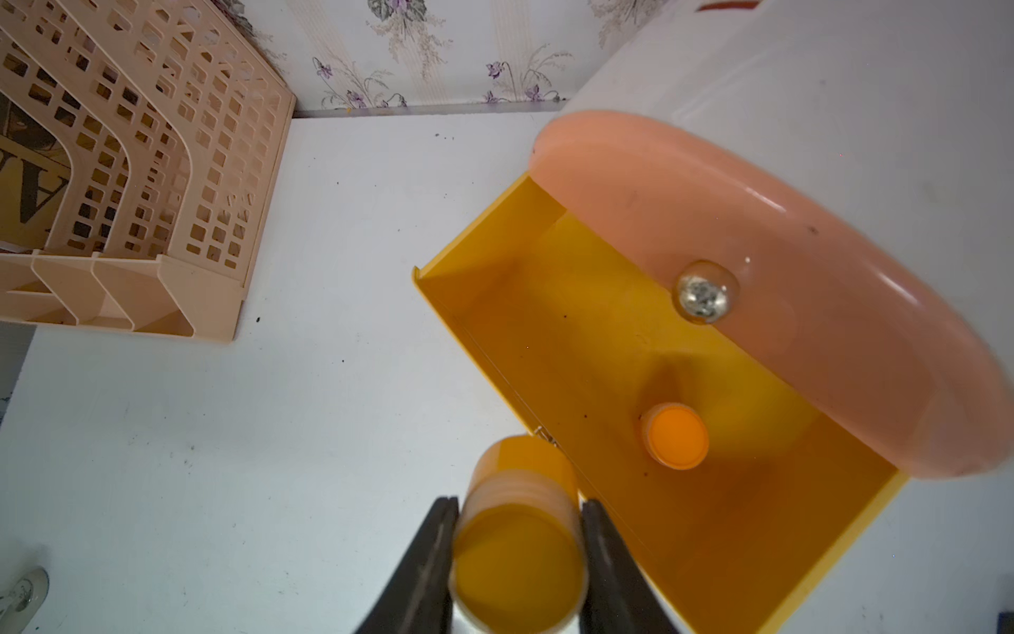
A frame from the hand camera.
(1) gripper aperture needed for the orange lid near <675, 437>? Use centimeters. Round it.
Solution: 4 cm.
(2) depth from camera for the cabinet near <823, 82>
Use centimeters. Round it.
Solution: 10 cm.
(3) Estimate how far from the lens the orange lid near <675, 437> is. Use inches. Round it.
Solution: 8 in.
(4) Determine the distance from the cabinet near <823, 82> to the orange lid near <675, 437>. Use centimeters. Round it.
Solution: 16 cm.
